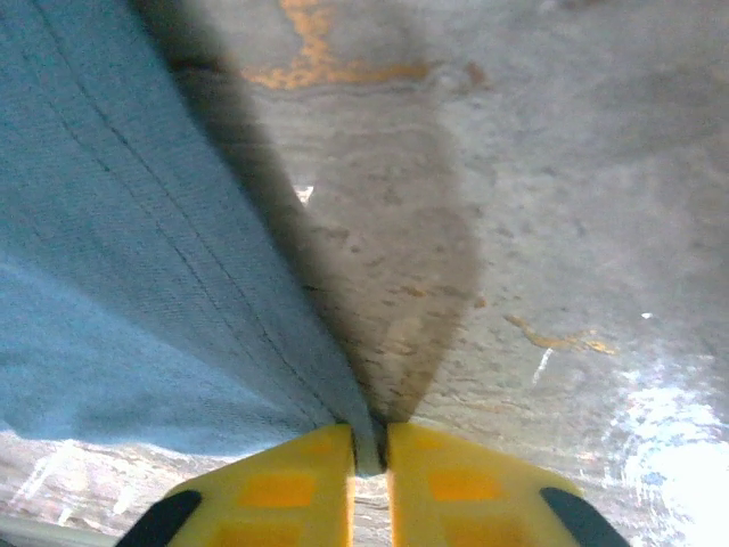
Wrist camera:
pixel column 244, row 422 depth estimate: 3.8 inches
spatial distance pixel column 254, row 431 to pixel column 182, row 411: 0.7 inches
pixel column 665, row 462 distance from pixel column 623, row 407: 0.7 inches
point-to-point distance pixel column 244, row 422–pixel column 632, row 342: 3.0 inches
